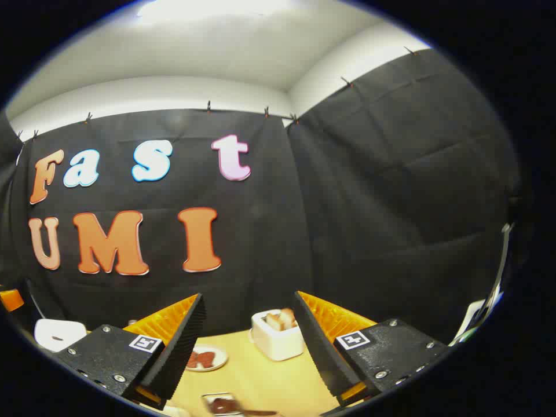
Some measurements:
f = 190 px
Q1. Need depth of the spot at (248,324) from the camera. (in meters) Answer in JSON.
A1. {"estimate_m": 0.737}

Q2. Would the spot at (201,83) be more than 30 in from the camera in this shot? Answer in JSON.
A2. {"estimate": true}

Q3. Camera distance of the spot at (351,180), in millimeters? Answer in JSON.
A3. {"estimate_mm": 847}

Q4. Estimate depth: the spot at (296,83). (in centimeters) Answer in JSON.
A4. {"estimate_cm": 176.4}

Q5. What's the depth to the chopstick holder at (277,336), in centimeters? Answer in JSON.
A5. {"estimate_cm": 39.8}

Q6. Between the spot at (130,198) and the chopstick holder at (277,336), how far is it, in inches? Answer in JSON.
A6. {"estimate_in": 32.3}

